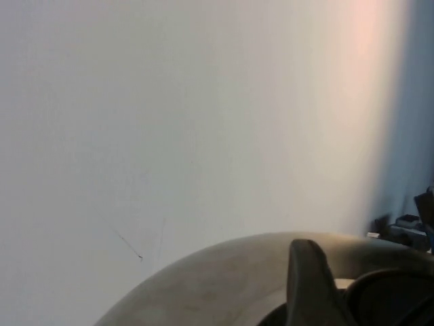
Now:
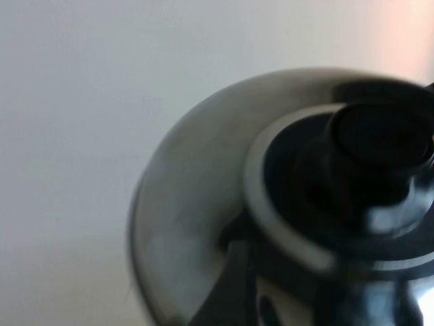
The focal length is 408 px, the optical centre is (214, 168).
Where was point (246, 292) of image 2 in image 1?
on the gripper
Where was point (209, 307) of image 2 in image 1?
on the gripper
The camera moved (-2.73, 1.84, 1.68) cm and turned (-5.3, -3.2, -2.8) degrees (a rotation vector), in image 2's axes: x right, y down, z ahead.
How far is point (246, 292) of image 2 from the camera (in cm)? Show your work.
Match in image 1: it moves with the camera, so can't triangulate
Estimated depth: about 8.2 cm
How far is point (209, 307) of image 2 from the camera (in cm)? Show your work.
Match in image 1: it moves with the camera, so can't triangulate
Estimated depth: about 7.7 cm
